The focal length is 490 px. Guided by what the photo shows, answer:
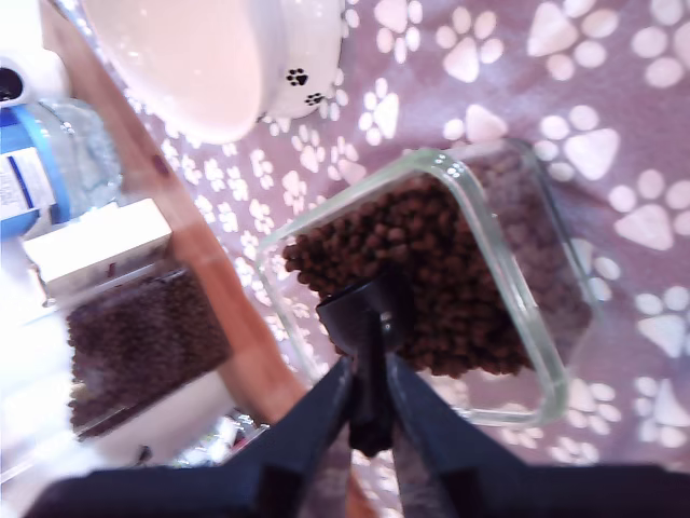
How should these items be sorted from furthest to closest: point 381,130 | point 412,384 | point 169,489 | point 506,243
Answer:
1. point 381,130
2. point 506,243
3. point 412,384
4. point 169,489

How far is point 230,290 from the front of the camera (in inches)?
21.40

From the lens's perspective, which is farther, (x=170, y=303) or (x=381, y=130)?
(x=170, y=303)

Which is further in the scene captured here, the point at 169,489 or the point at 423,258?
the point at 423,258

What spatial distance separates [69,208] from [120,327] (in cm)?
17.5

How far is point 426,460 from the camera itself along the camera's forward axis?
3.28 inches

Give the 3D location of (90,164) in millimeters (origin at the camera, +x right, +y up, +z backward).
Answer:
(-328, 125, -614)

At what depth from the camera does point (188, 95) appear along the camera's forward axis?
0.956 feet

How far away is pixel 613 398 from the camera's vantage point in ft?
0.762

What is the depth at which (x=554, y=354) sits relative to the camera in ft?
0.572

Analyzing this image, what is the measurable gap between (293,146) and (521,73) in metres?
0.176

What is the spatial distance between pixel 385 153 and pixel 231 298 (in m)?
0.334

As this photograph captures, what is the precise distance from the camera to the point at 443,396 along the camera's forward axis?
1.080 ft

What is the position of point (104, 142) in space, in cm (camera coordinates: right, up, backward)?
(-31.8, 15.6, -62.8)

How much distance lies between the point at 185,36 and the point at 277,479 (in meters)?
0.264

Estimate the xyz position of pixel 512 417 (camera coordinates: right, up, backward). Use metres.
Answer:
(0.066, -0.062, -0.201)

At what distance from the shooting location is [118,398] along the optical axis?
1.774 feet

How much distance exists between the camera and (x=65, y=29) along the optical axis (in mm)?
588

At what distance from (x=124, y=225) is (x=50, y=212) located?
0.098m

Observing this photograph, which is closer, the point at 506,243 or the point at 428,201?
the point at 506,243

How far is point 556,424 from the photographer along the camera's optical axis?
265 mm

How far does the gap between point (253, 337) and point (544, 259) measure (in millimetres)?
410

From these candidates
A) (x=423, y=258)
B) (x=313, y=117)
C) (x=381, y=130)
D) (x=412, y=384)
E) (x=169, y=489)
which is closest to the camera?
(x=169, y=489)
